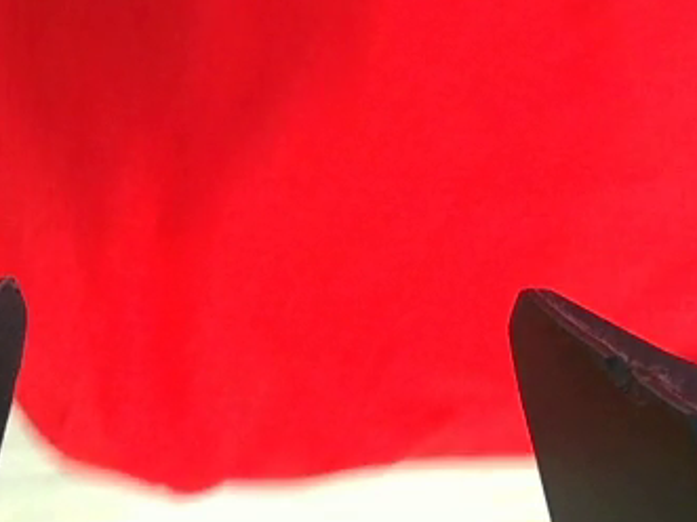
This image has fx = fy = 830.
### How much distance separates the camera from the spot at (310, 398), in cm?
About 26.5 cm

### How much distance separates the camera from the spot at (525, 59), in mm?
About 235 mm

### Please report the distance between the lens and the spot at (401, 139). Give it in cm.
About 23.6 cm

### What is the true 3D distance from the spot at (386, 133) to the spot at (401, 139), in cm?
About 0.5 cm

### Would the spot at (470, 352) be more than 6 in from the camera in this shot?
Yes

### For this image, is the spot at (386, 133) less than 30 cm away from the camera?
Yes

